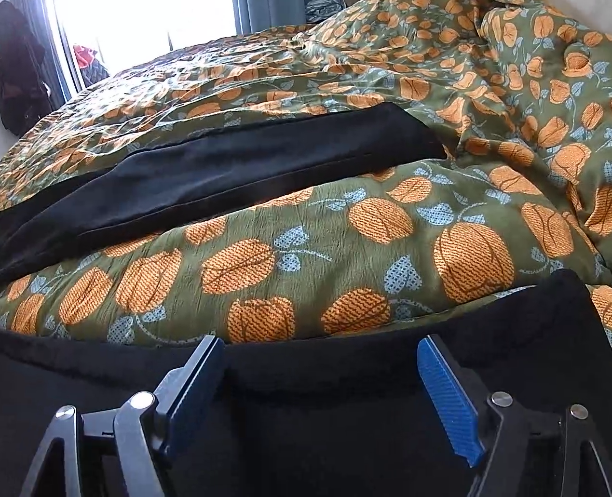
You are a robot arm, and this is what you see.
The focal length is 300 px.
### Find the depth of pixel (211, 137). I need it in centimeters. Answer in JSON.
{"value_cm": 28.3}

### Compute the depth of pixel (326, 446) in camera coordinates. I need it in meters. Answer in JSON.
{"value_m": 0.093}

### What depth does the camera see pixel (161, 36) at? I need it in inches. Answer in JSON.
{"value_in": 70.1}

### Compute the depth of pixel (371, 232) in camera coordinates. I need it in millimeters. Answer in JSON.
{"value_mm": 152}

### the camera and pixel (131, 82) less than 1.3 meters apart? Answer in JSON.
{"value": true}

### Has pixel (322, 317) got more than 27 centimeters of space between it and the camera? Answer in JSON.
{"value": false}

